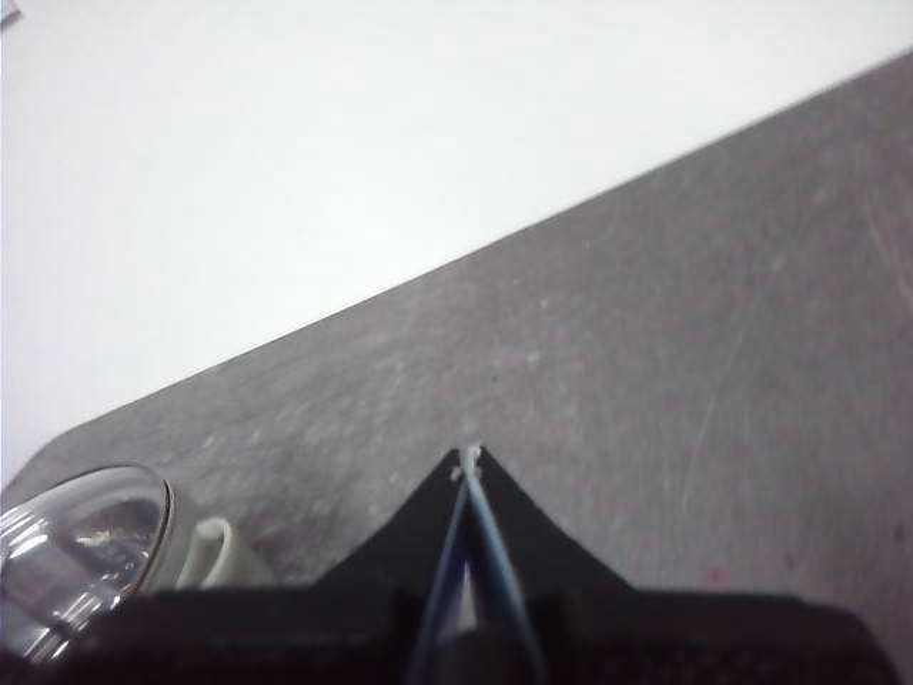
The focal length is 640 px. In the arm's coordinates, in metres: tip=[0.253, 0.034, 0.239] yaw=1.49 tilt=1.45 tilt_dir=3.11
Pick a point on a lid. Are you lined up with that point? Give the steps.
Lid: at (77, 545)
Going straight down, the gripper lands: below the image
Offset right in the image ≈ -0.357 m
Offset up in the image ≈ 0.227 m
Image right, in the arm's axes = (cos(yaw), sin(yaw)) = (cos(1.49), sin(1.49)) = (0.081, 0.997)
Image up, in the arm's axes = (-sin(yaw), cos(yaw)) = (-0.997, 0.081)
Move = offset right · image right + offset up · image up = -0.357 · (0.081, 0.997) + 0.227 · (-0.997, 0.081) = (-0.255, -0.338) m
Target = tip + move = (0.253, 0.034) + (-0.255, -0.338) = (-0.002, -0.304) m
Distance to move = √((-0.255)² + (-0.338)²) = 0.423 m
Lined up (within 0.02 m)? 0.423 ≥ 0.02, so no
